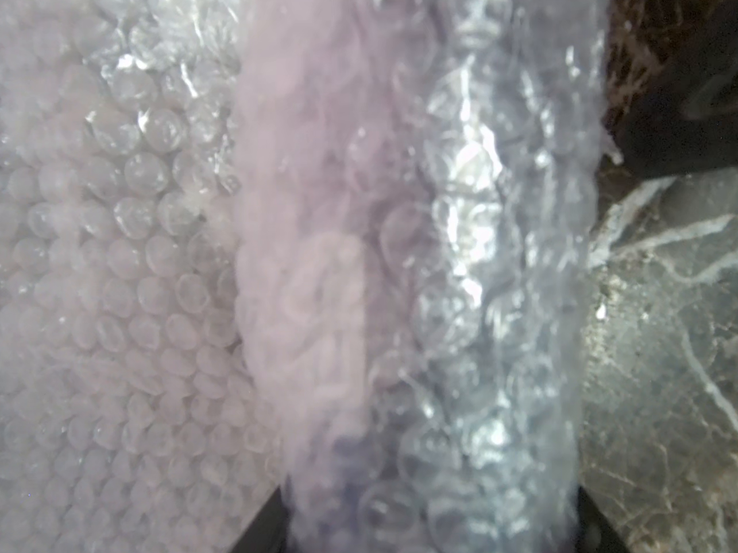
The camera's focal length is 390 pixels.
Estimate the distance between the camera and the spot at pixel column 109, row 490. [inches] -> 5.8 in
Figure out whether the spot at pixel column 49, row 333 or the spot at pixel column 644, row 45 is nearer the camera. -> The spot at pixel column 644, row 45
What's the z-distance of the spot at pixel column 619, row 49 from the camera? [inches] -> 3.3 in
From where this photo was taken, how far away is the spot at pixel column 42, row 547? [inches] -> 6.3 in
Distance from camera: which is greater, the spot at pixel column 53, row 354 or the spot at pixel column 687, row 541? -> The spot at pixel column 53, row 354
